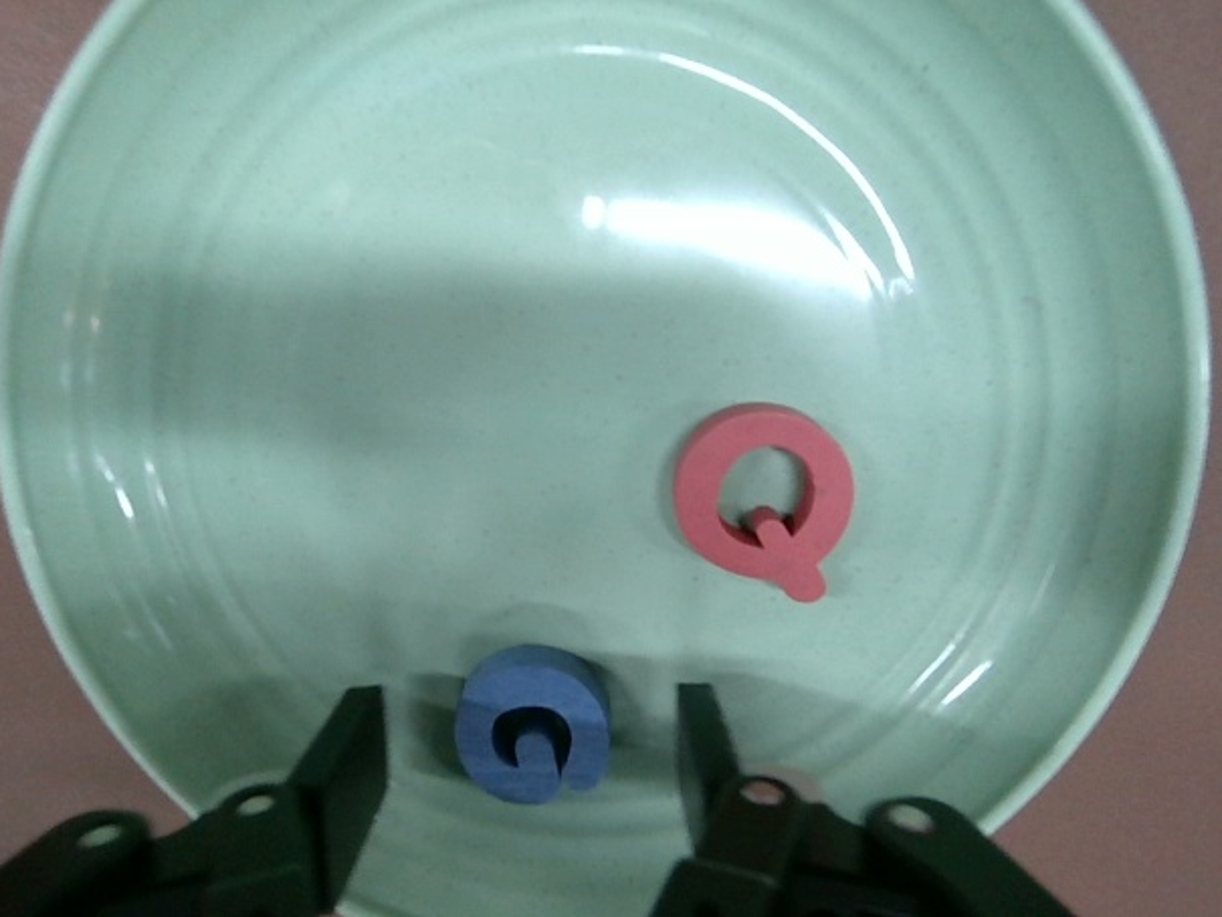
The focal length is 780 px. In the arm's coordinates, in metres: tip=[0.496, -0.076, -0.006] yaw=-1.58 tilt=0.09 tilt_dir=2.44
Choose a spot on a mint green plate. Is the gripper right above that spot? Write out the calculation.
Mint green plate: at (398, 251)
Where the gripper would land: (529, 719)
Gap right in the picture ≈ -0.021 m
Gap up in the picture ≈ 0.096 m
Picture right, in the arm's axes = (cos(yaw), sin(yaw)) = (cos(-1.58), sin(-1.58)) = (-0.009, -1.000)
Picture up, in the arm's axes = (-sin(yaw), cos(yaw)) = (1.000, -0.009)
Move = gap right · picture right + gap up · picture up = -0.021 · (-0.009, -1.000) + 0.096 · (1.000, -0.009) = (0.096, 0.020) m
Goal = tip + move = (0.496, -0.076) + (0.096, 0.020) = (0.592, -0.056) m
Distance to move = √(0.096² + 0.020²) = 0.098 m
Lined up (within 0.02 m)? 0.098 ≥ 0.02, so no
